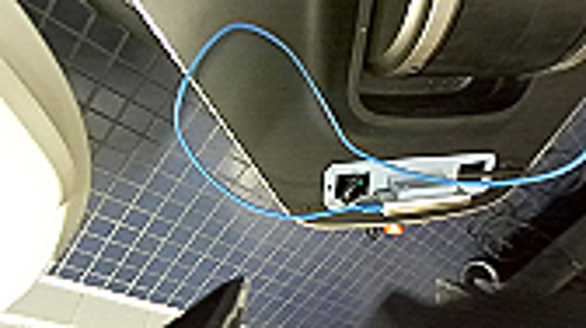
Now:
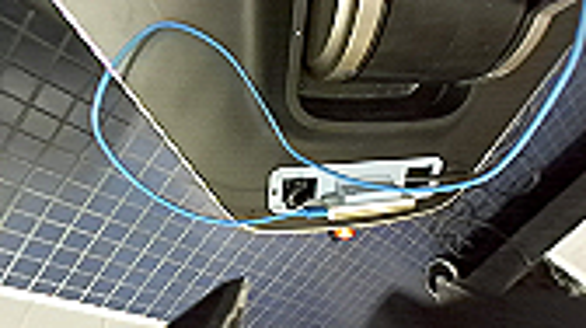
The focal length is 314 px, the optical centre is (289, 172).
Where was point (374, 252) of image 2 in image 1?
[409, 253]
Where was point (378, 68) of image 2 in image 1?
[443, 63]
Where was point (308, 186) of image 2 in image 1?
[364, 182]
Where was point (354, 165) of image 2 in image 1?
[407, 161]
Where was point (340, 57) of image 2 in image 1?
[409, 53]
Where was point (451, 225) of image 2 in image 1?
[490, 225]
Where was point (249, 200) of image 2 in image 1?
[306, 196]
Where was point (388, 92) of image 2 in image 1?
[440, 88]
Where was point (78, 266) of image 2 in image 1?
[127, 260]
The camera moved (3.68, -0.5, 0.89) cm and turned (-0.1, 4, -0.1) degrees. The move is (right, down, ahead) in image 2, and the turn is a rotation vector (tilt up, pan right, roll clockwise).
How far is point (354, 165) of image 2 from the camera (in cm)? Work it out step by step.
Same point in image 1: (407, 161)
Lens distortion: small
Without the rotation = (407, 161) rotated by (0.1, -4, 0.1) degrees = (383, 161)
Parallax in x = 383 - 354 = 29 px
Pixels from centre = 383 - 289 = 94 px
Depth = (focal length * move right - pixels from centre * move ahead) / parallax = (314 * 3.68 - 94 * 0.89) / 29 = (1155.52 - 83.66) / 29 = 1071.86 / 29 = 37.0 cm
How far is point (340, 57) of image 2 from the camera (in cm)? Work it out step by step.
Same point in image 1: (409, 53)
Lens distortion: small
Without the rotation = (409, 53) rotated by (0.1, -4, 0.1) degrees = (385, 55)
Parallax in x = 385 - 340 = 45 px
Pixels from centre = 385 - 289 = 96 px
Depth = (focal length * move right - pixels from centre * move ahead) / parallax = (314 * 3.68 - 96 * 0.89) / 45 = (1155.52 - 85.44) / 45 = 1070.08 / 45 = 23.8 cm
